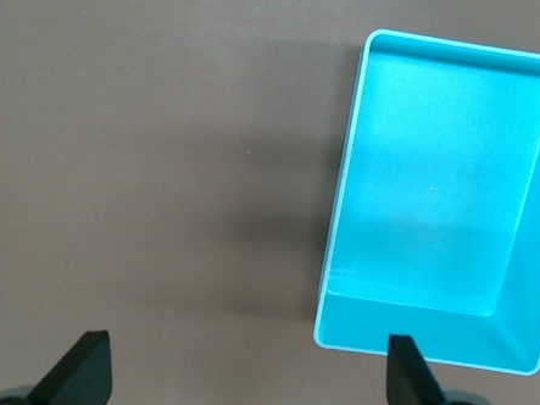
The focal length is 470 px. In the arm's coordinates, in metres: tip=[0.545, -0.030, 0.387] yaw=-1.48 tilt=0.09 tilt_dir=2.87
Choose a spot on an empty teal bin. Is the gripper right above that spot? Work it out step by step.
Empty teal bin: pixel (440, 187)
Going straight down, the gripper lands at: (282, 158)
Offset right in the picture: about 0.183 m
Offset up in the picture: about -0.035 m
Picture right, in the arm's axes = (cos(yaw), sin(yaw)) = (cos(-1.48), sin(-1.48)) = (0.091, -0.996)
Picture up, in the arm's axes = (-sin(yaw), cos(yaw)) = (0.996, 0.091)
Move = offset right * picture right + offset up * picture up = 0.183 * (0.091, -0.996) + (-0.035) * (0.996, 0.091) = (-0.018, -0.185) m
New position = tip + move = (0.545, -0.030) + (-0.018, -0.185) = (0.527, -0.215) m
Distance to move = sqrt((-0.018)^2 + (-0.185)^2) = 0.186 m
Lined up (within 0.02 m)? 0.186 >= 0.02, so no
